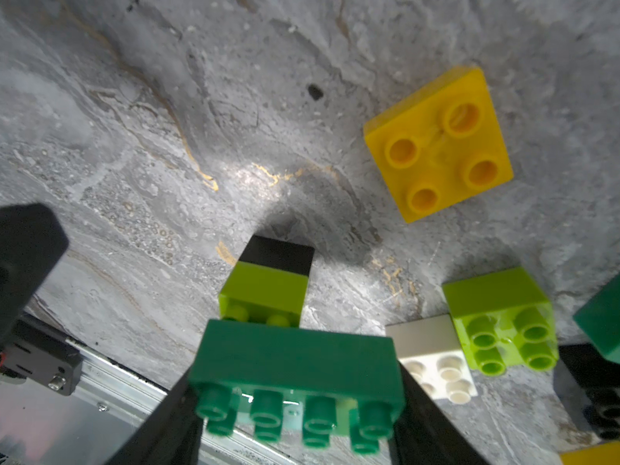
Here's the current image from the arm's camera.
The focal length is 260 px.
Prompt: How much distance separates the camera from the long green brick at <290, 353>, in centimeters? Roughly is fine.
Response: 8

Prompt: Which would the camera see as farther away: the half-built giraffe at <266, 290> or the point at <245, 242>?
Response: point at <245, 242>

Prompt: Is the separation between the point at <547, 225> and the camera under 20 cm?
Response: Yep

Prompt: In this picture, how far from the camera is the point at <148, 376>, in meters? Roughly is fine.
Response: 0.20

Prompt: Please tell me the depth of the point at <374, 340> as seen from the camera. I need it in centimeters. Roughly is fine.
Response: 8

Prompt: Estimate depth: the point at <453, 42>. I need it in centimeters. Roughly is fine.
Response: 8

